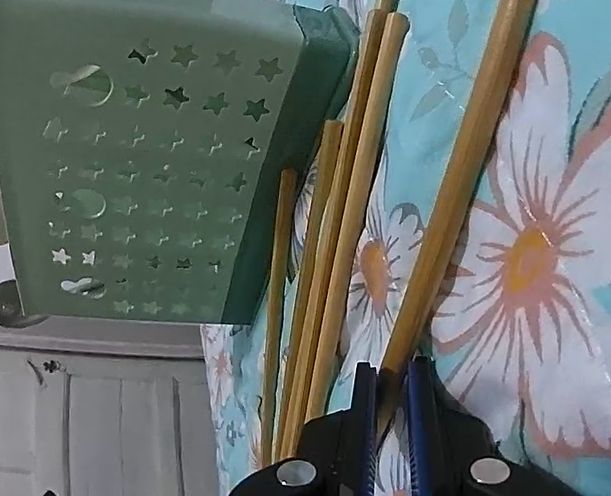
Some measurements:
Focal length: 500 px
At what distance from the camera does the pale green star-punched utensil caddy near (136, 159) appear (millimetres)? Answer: 199 millimetres.
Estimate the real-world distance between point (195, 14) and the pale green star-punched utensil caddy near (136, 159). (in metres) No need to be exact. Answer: 0.07 metres.
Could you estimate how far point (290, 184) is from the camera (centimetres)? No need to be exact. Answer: 22 centimetres.
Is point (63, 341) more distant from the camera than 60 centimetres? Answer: Yep.
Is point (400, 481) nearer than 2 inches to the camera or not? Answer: Nope.
